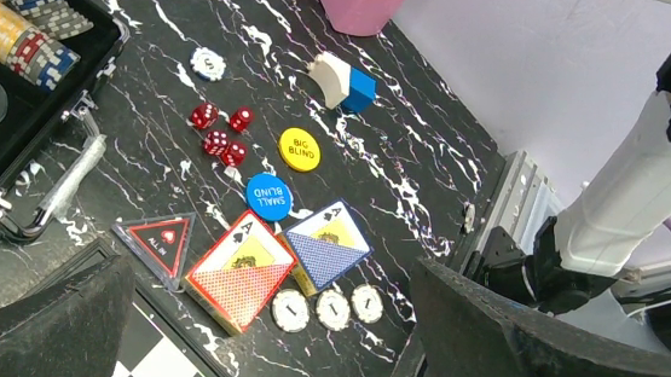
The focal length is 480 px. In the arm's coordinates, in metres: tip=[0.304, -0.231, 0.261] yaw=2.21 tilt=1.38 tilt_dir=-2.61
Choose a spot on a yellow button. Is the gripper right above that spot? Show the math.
Yellow button: at (299, 146)
Spot straight below the gripper: (98, 370)
Gap right in the picture ≈ 0.166 m
Gap up in the picture ≈ 0.245 m
Picture right, in the arm's axes = (cos(yaw), sin(yaw)) = (cos(2.21), sin(2.21)) = (-0.597, 0.803)
Picture up, in the arm's axes = (-sin(yaw), cos(yaw)) = (-0.803, -0.597)
Move = gap right * picture right + gap up * picture up = 0.166 * (-0.597, 0.803) + 0.245 * (-0.803, -0.597) = (-0.296, -0.013) m
Target = tip + move = (0.304, -0.231) + (-0.296, -0.013) = (0.008, -0.244) m
Distance to move = sqrt((-0.296)^2 + (-0.013)^2) = 0.296 m
Lined up (within 0.02 m)? 0.296 >= 0.02, so no
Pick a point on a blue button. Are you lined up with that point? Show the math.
Blue button: at (269, 197)
Spot straight below the gripper: (98, 370)
Gap right in the picture ≈ 0.130 m
Gap up in the picture ≈ 0.173 m
Picture right, in the arm's axes = (cos(yaw), sin(yaw)) = (cos(2.21), sin(2.21)) = (-0.597, 0.803)
Picture up, in the arm's axes = (-sin(yaw), cos(yaw)) = (-0.803, -0.597)
Move = gap right * picture right + gap up * picture up = 0.130 * (-0.597, 0.803) + 0.173 * (-0.803, -0.597) = (-0.217, 0.001) m
Target = tip + move = (0.304, -0.231) + (-0.217, 0.001) = (0.087, -0.230) m
Distance to move = sqrt((-0.217)^2 + 0.001^2) = 0.217 m
Lined up (within 0.02 m)? 0.217 >= 0.02, so no
